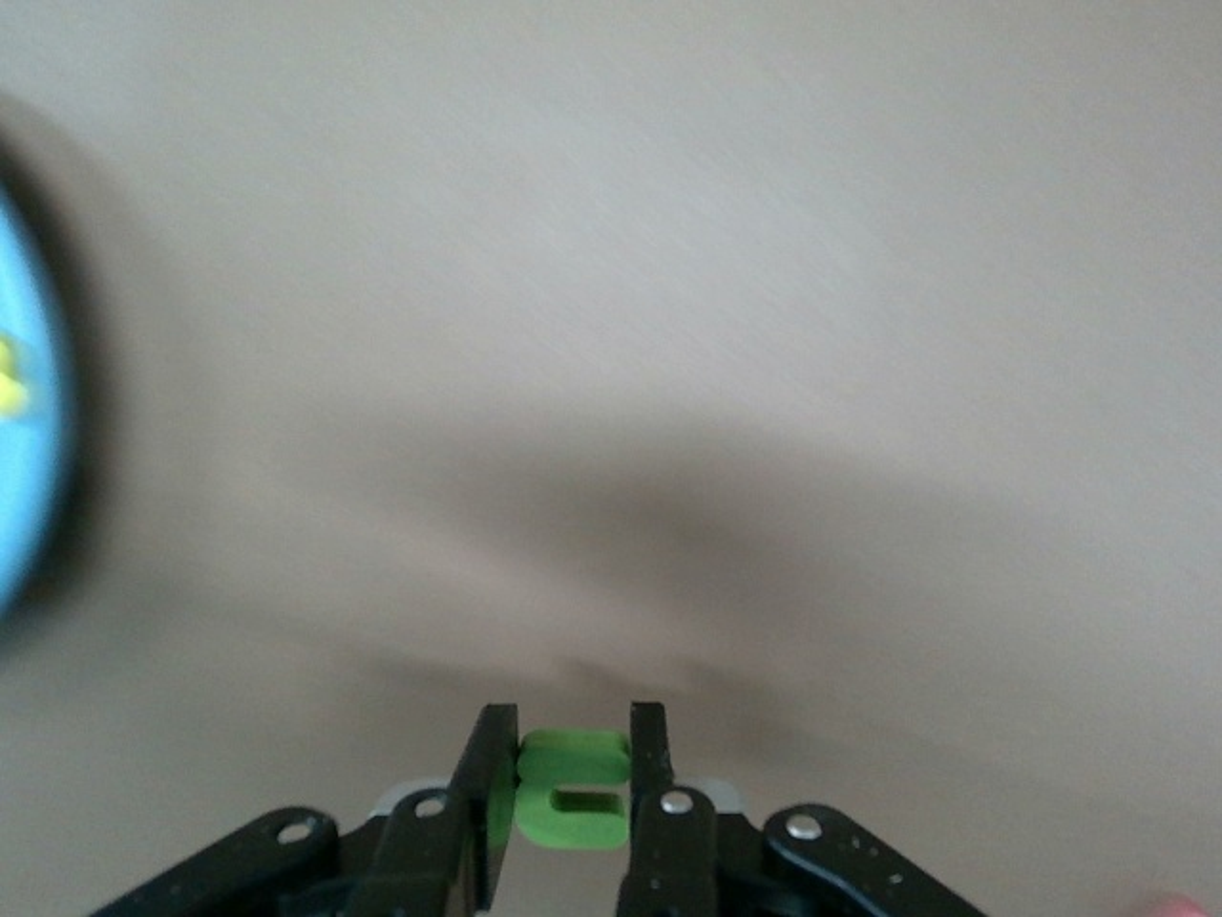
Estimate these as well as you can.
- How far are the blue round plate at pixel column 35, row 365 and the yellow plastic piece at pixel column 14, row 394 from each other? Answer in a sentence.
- Measured in 3D, the distance from the blue round plate at pixel column 35, row 365 to the yellow plastic piece at pixel column 14, row 394 is 1.5 cm.
